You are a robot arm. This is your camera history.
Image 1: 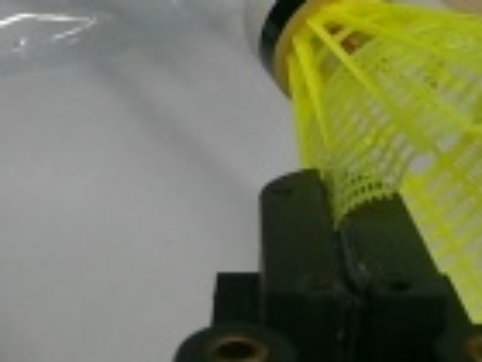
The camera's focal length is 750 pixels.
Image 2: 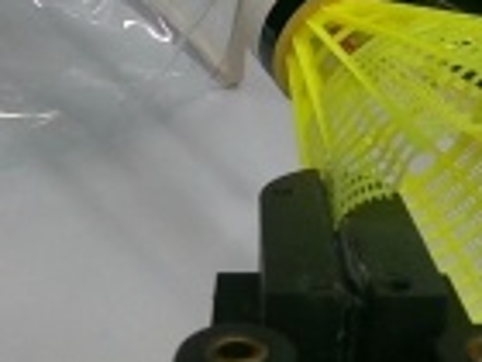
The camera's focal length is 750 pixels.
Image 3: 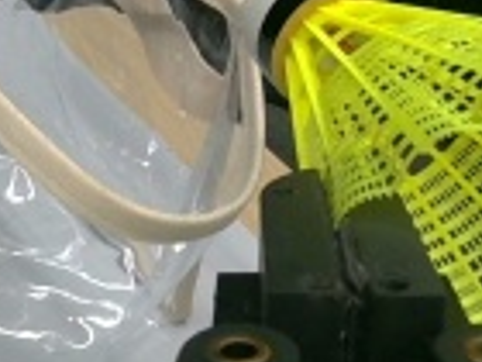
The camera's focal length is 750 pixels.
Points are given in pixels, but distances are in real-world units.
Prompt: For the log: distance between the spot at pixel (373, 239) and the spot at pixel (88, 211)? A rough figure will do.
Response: 113 mm

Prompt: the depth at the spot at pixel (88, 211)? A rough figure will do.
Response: 188 mm

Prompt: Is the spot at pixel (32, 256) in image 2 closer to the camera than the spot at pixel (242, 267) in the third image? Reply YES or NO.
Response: YES

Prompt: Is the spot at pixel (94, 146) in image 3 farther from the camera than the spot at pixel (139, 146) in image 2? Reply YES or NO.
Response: YES

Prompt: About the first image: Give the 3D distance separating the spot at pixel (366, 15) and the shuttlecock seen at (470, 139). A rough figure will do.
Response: 25 mm

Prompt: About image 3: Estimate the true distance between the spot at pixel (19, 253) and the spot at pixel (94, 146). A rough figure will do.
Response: 107 mm

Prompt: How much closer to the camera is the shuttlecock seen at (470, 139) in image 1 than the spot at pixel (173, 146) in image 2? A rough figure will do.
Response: 241 mm

